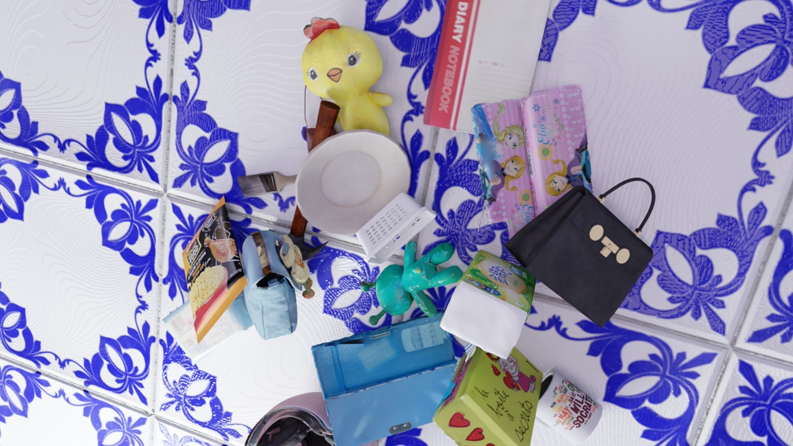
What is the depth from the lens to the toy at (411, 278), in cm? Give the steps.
Edges: (361, 282), (456, 282)
Physical size across the view ≈ 15.5 cm
Size in the image = 456 - 361 = 95 px
Focal length ≈ 570 px
Depth = focal length · physical size / size in the image = 570 · 15.5 / 95 = 93.0 cm
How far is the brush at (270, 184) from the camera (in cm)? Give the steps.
Edges: (239, 186), (296, 178)
Physical size across the view ≈ 10.1 cm
Size in the image = √((296 - 239)² + (186 - 178)²) = 58 px
Depth = focal length · physical size / size in the image = 570 · 10.1 / 58 = 99.3 cm
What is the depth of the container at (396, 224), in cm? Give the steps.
Edges: (367, 261), (428, 208)
Physical size across the view ≈ 12.9 cm
Size in the image = √((428 - 367)² + (261 - 208)²) = 81 px
Depth = focal length · physical size / size in the image = 570 · 12.9 / 81 = 90.8 cm
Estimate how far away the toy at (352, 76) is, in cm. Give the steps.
Edges: (345, 25), (345, 130)
Physical size across the view ≈ 16.4 cm
Size in the image = 130 - 25 = 105 px
Depth = focal length · physical size / size in the image = 570 · 16.4 / 105 = 89.0 cm
